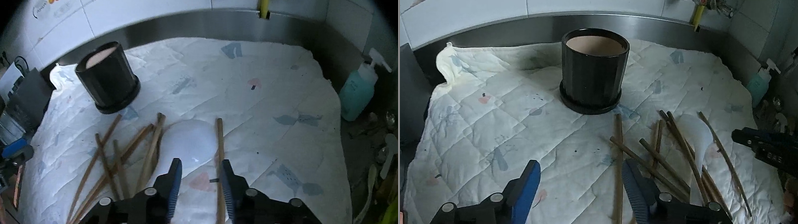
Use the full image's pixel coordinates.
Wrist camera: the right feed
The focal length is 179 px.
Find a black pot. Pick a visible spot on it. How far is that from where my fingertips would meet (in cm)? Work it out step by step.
Where the fingertips would meet: at (580, 162), depth ≈ 13.1 cm
Black pot: at (593, 72), depth ≈ 24.0 cm
Forward = object depth - fingertip depth = 24.0 - 13.1 = 10.9 cm
Right of the fingertips ≈ 1.8 cm
Down from the fingertips ≈ -9.5 cm
Straight-line distance = √(forward² + right² + down²) = √(10.9² + 1.8² + (-9.5)²) = 14.6 cm
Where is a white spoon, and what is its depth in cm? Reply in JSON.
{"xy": [700, 143], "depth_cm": 24.8}
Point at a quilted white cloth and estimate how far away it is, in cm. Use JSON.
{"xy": [494, 117], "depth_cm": 28.5}
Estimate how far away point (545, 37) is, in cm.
35.3
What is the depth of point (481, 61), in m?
0.339
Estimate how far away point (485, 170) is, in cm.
22.1
